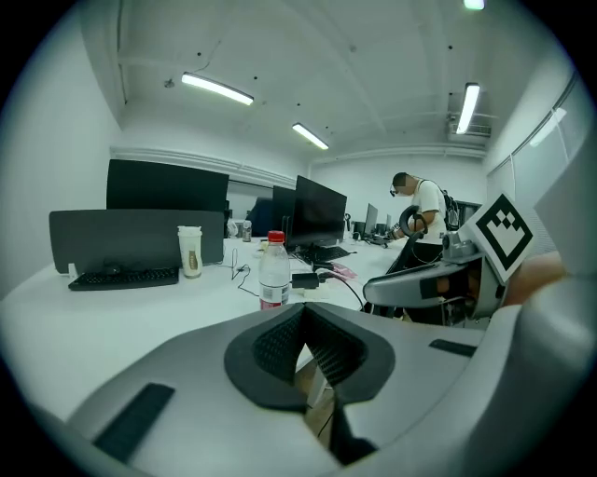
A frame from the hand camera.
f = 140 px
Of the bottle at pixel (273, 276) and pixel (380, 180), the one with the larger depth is pixel (380, 180).
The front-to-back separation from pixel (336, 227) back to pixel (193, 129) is 0.89 m.
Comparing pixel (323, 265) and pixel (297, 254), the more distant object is pixel (297, 254).
